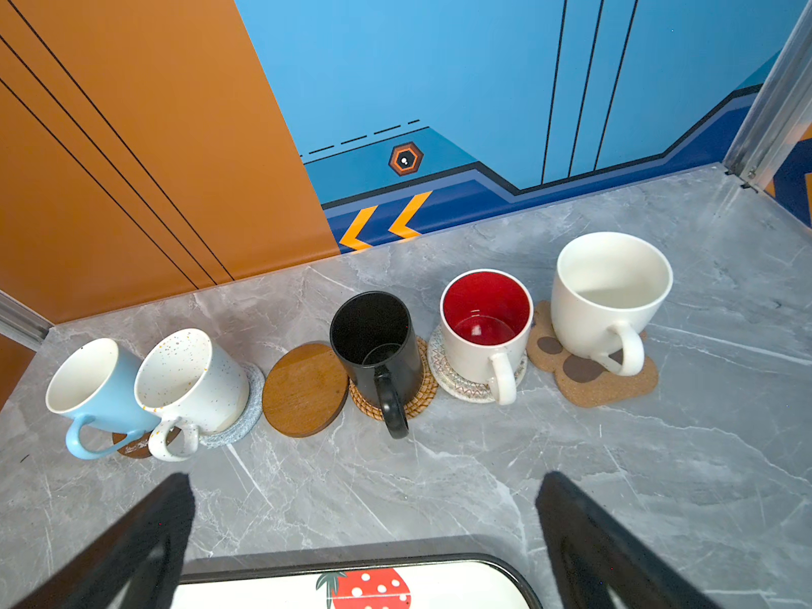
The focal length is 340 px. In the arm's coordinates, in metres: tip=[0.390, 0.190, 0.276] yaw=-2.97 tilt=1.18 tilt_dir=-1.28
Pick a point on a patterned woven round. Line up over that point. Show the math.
Patterned woven round: pixel (453, 379)
Spot straight below the gripper: (451, 560)
Error right in the image ≈ 0.026 m
Error up in the image ≈ 0.149 m
Image right, in the arm's axes = (cos(yaw), sin(yaw)) = (cos(-2.97), sin(-2.97)) = (-0.985, -0.171)
Image up, in the arm's axes = (-sin(yaw), cos(yaw)) = (0.171, -0.985)
Move = error right × image right + error up × image up = 0.026 × (-0.985, -0.171) + 0.149 × (0.171, -0.985) = (0.000, -0.151) m
Goal = tip + move = (0.390, 0.190) + (0.000, -0.151) = (0.390, 0.039) m
Length of the move = √(0.000² + (-0.151)²) = 0.151 m
Lined up already (within 0.02 m)? 0.151 ≥ 0.02, so no
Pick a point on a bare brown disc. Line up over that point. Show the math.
Bare brown disc: pixel (306, 390)
Spot straight below the gripper: (451, 560)
Error right in the image ≈ -0.148 m
Error up in the image ≈ 0.160 m
Image right, in the arm's axes = (cos(yaw), sin(yaw)) = (cos(-2.97), sin(-2.97)) = (-0.985, -0.171)
Image up, in the arm's axes = (-sin(yaw), cos(yaw)) = (0.171, -0.985)
Move = error right × image right + error up × image up = -0.148 × (-0.985, -0.171) + 0.160 × (0.171, -0.985) = (0.173, -0.132) m
Goal = tip + move = (0.390, 0.190) + (0.173, -0.132) = (0.563, 0.058) m
Length of the move = √(0.173² + (-0.132)²) = 0.218 m
Lined up already (within 0.02 m)? 0.218 ≥ 0.02, so no
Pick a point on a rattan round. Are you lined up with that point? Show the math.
Rattan round: pixel (424, 392)
Spot straight below the gripper: (451, 560)
Error right in the image ≈ -0.008 m
Error up in the image ≈ 0.141 m
Image right, in the arm's axes = (cos(yaw), sin(yaw)) = (cos(-2.97), sin(-2.97)) = (-0.985, -0.171)
Image up, in the arm's axes = (-sin(yaw), cos(yaw)) = (0.171, -0.985)
Move = error right × image right + error up × image up = -0.008 × (-0.985, -0.171) + 0.141 × (0.171, -0.985) = (0.032, -0.138) m
Goal = tip + move = (0.390, 0.190) + (0.032, -0.138) = (0.422, 0.052) m
Length of the move = √(0.032² + (-0.138)²) = 0.142 m
Lined up (within 0.02 m)? 0.142 ≥ 0.02, so no
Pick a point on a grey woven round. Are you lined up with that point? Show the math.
Grey woven round: pixel (251, 408)
Spot straight below the gripper: (451, 560)
Error right in the image ≈ -0.220 m
Error up in the image ≈ 0.148 m
Image right, in the arm's axes = (cos(yaw), sin(yaw)) = (cos(-2.97), sin(-2.97)) = (-0.985, -0.171)
Image up, in the arm's axes = (-sin(yaw), cos(yaw)) = (0.171, -0.985)
Move = error right × image right + error up × image up = -0.220 × (-0.985, -0.171) + 0.148 × (0.171, -0.985) = (0.242, -0.108) m
Goal = tip + move = (0.390, 0.190) + (0.242, -0.108) = (0.632, 0.082) m
Length of the move = √(0.242² + (-0.108)²) = 0.265 m
Lined up (within 0.02 m)? 0.265 ≥ 0.02, so no
